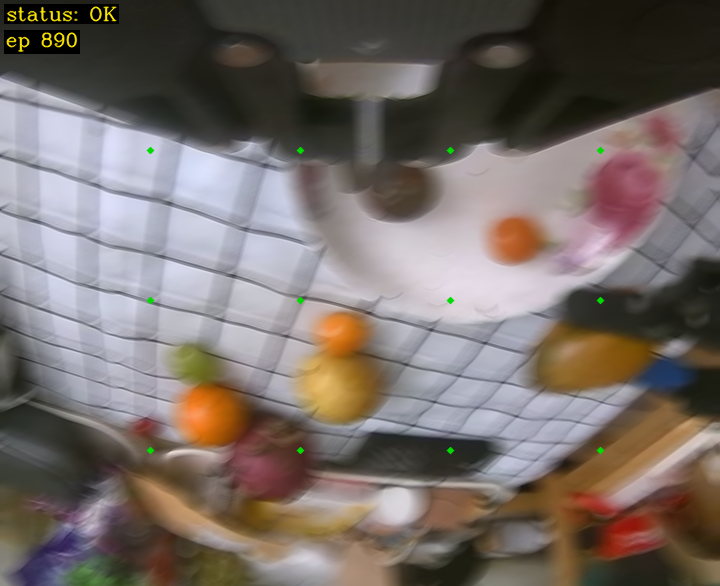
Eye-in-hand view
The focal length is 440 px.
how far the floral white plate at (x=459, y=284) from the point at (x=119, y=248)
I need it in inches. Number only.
8.2
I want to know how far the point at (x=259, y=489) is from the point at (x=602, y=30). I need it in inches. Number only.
14.0
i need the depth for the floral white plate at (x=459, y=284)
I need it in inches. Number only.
10.1
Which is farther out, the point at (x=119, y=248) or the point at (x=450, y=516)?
point at (x=450, y=516)
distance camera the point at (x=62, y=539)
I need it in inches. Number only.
13.0
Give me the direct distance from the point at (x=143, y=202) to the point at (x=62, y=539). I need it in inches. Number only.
14.9
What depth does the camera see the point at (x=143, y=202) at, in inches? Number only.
8.8
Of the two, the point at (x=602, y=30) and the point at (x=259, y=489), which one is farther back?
point at (x=259, y=489)
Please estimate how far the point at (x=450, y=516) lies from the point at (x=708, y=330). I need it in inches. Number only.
16.0
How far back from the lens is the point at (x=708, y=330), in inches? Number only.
4.7
